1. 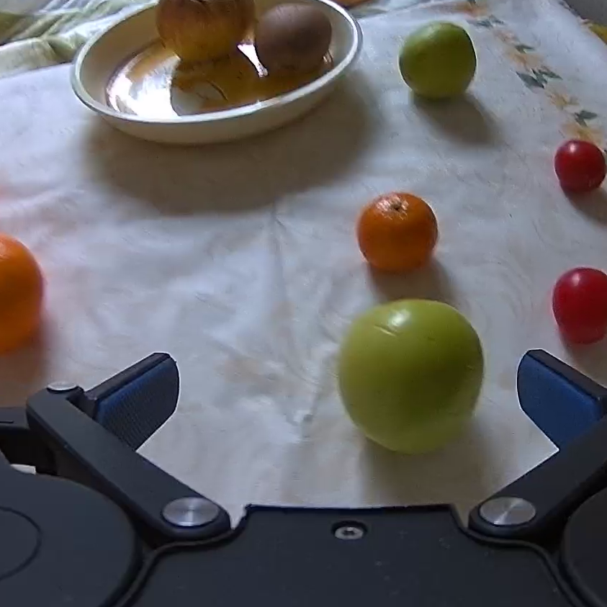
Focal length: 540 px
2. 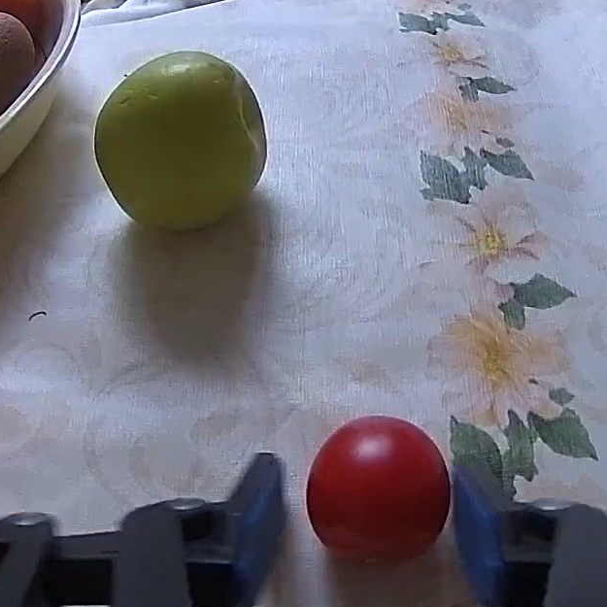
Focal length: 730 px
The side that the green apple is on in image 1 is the right.
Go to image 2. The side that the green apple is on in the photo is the left.
